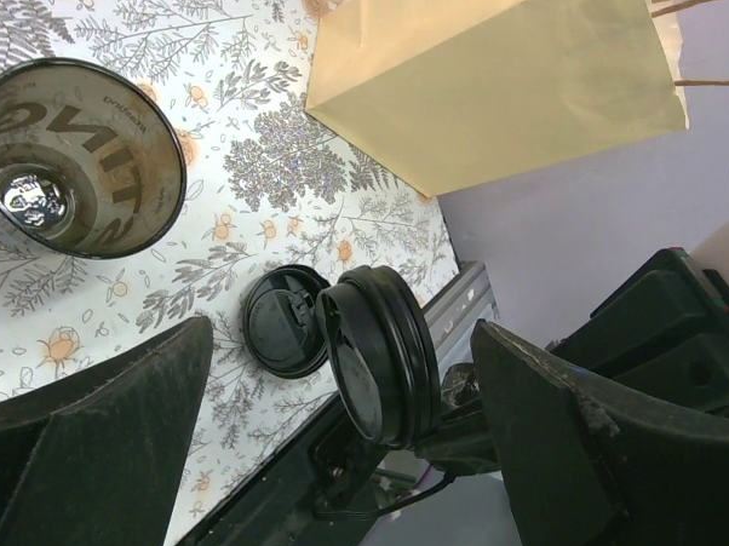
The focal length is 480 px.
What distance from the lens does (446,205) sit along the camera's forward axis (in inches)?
26.59

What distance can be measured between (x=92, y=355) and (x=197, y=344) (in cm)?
18.8

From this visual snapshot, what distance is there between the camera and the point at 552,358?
109 millimetres

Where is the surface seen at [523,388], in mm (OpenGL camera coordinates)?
(36, -26, -110)

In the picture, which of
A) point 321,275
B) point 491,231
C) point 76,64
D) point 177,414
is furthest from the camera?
point 491,231

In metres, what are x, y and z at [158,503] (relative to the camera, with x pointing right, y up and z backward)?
(-0.048, -0.053, -0.107)

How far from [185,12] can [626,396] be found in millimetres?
391

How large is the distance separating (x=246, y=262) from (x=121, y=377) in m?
0.29

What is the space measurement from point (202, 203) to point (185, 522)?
223 mm

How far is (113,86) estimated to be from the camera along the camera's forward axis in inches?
8.59

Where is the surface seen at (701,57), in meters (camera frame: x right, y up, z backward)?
(0.320, 0.205, -0.459)

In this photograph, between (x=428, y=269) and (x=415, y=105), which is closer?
(x=415, y=105)

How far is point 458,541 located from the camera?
0.56 m

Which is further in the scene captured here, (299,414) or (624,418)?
(299,414)

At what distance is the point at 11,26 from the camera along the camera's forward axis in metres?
0.26

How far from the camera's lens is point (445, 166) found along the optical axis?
51.5cm

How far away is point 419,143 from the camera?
477 millimetres

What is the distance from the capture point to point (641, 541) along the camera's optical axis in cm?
7.0

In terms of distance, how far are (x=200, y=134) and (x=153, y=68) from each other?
0.05 metres

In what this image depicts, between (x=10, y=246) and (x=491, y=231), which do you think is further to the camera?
(x=491, y=231)

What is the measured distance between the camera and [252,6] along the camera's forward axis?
1.329 feet

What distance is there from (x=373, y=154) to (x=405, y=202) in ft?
0.25

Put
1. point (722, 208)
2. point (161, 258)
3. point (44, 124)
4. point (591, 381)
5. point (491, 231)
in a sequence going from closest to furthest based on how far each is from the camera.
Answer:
point (591, 381) → point (44, 124) → point (161, 258) → point (722, 208) → point (491, 231)
